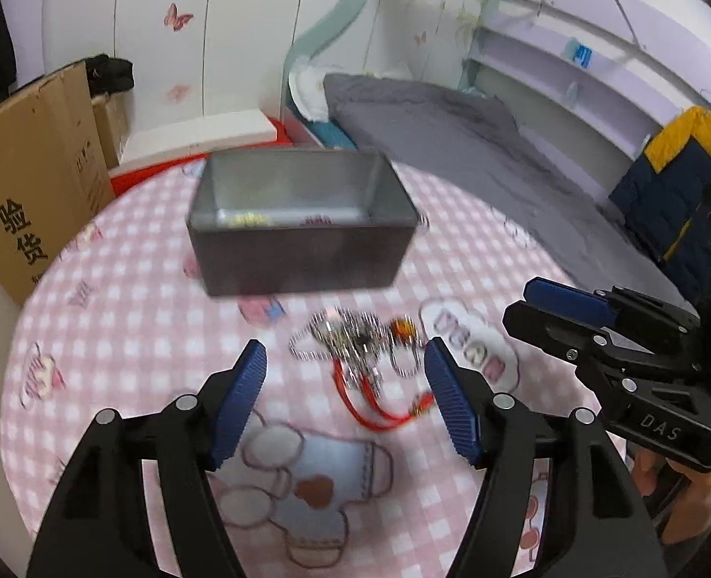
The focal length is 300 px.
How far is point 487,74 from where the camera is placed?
1.378 m

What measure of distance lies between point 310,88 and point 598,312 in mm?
1298

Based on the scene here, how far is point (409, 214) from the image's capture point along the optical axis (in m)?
0.194

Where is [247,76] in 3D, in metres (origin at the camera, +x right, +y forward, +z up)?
(-0.469, 1.008, 0.924)

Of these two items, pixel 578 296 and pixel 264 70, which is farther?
pixel 264 70

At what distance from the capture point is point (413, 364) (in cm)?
19.5

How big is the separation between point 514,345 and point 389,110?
107.6cm

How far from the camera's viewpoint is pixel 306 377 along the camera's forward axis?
0.578 feet

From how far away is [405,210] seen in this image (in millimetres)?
200

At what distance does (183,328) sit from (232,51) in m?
1.291

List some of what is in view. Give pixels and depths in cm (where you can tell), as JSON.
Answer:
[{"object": "dark grey rectangular metal tin", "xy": [301, 220]}, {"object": "pink checked cartoon-print tablecloth", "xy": [116, 356], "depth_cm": 14.9}]

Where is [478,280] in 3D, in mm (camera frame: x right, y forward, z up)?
(111, 256, 6)

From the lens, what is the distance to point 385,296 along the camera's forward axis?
0.226m

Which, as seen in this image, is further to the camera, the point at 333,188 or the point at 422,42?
the point at 422,42

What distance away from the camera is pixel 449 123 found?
3.453ft

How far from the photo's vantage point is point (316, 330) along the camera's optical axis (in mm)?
197

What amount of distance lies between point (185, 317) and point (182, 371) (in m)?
0.040

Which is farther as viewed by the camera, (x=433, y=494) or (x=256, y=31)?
(x=256, y=31)
